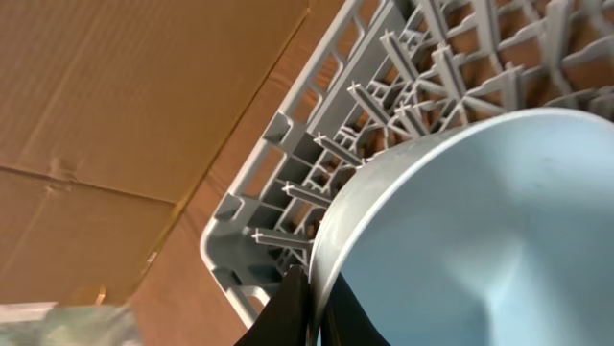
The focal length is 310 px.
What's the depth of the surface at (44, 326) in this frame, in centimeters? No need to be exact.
About 47 cm.
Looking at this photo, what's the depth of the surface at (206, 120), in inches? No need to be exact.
About 18 in.
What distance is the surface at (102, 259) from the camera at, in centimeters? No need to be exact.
About 47 cm.
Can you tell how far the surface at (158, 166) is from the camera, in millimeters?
About 455 mm.
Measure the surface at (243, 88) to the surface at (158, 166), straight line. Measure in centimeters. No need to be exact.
About 17 cm.
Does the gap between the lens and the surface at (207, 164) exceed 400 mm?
Yes.
